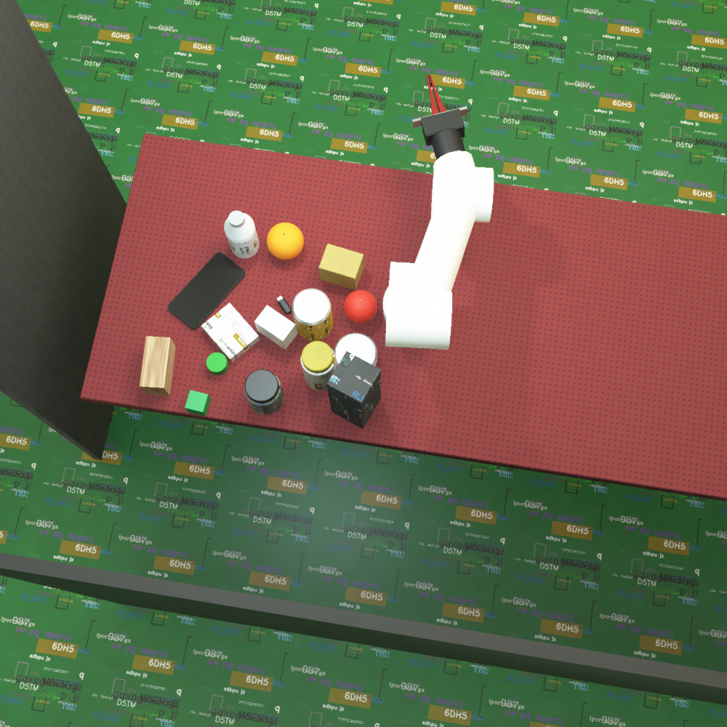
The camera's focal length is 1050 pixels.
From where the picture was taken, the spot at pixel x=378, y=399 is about 2.02m away.
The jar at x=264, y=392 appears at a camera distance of 1.95m.
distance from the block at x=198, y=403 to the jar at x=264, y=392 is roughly 0.15m
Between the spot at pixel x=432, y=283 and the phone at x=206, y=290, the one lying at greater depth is the phone at x=206, y=290.
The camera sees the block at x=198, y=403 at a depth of 2.01m.
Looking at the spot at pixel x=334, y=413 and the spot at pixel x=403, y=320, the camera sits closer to the spot at pixel x=403, y=320.
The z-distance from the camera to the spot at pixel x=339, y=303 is 2.10m.
